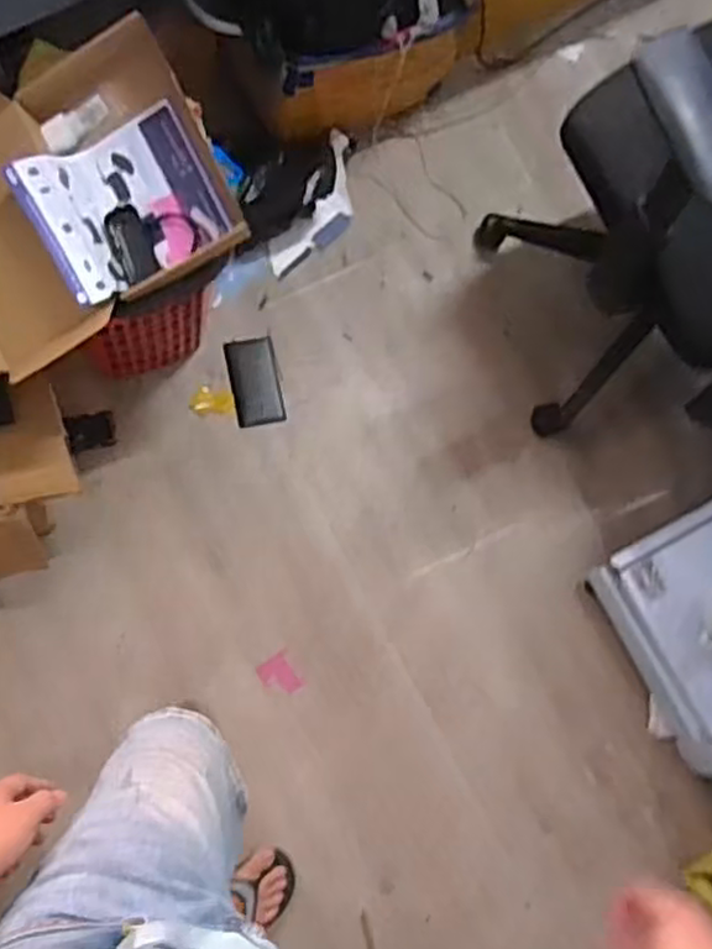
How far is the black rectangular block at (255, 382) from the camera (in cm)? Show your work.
Edges: (247, 339), (263, 427)
Real size ≈ 16.9 cm
Size in pixels = √((263 - 247)² + (427 - 339)²) = 89 px
Focal length ≈ 820 px
Distance from the camera = focal length · real size / size in pixels = 820 · 16.9 / 89 = 155.7 cm
